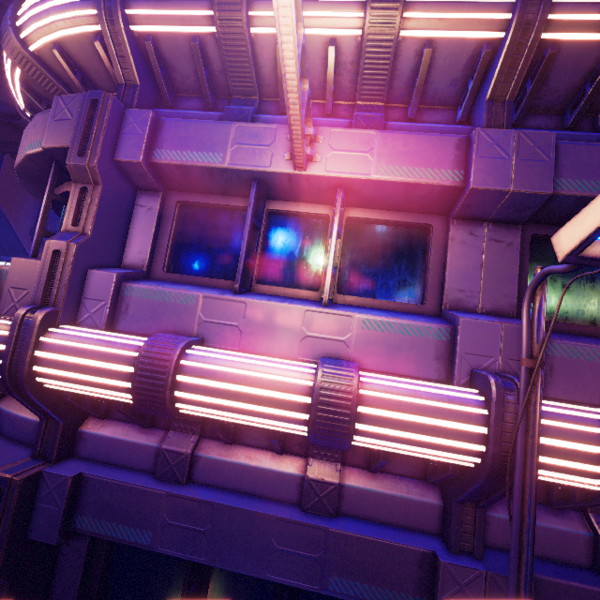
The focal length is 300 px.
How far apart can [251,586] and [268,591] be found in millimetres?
228

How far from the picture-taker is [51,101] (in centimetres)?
549

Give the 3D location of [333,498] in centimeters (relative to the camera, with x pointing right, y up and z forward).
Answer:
(38, -229, 347)

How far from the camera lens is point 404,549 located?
3154mm

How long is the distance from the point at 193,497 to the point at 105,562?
78.2 inches

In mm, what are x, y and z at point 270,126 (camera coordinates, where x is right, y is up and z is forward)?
(-391, 2304, 3975)

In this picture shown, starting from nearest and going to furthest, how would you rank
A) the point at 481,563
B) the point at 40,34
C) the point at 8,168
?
the point at 481,563 < the point at 40,34 < the point at 8,168

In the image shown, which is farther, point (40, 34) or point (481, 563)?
point (40, 34)

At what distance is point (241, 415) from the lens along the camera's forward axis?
3.04 metres

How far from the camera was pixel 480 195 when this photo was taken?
3529 millimetres

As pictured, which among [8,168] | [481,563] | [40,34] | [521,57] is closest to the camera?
[481,563]

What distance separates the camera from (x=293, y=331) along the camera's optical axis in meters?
3.58

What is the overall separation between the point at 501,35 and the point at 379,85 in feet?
4.54

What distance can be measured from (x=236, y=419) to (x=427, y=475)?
7.72 ft

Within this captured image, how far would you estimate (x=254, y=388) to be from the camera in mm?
2980

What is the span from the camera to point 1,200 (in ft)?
60.3

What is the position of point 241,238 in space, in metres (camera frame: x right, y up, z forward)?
(-0.89, 0.93, 4.57)

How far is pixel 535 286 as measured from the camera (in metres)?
2.37

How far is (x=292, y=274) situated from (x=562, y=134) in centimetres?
392

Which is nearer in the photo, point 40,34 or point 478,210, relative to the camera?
point 478,210

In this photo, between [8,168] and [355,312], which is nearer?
[355,312]

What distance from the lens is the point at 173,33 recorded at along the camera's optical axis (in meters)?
3.99

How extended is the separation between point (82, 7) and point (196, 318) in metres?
4.41
